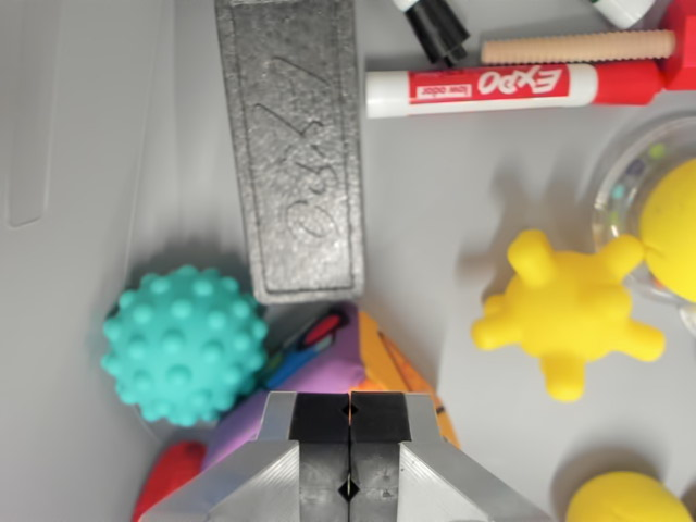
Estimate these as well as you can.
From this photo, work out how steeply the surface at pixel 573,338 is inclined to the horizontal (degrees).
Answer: 25°
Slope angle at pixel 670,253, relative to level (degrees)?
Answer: 48°
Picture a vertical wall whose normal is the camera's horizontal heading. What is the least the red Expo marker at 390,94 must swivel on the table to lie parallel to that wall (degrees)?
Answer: 3°
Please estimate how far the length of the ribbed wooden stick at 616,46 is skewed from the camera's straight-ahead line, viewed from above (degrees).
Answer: 89°
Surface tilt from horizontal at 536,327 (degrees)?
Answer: 26°
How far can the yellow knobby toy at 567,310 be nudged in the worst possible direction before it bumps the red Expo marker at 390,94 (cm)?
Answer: 4.9 centimeters
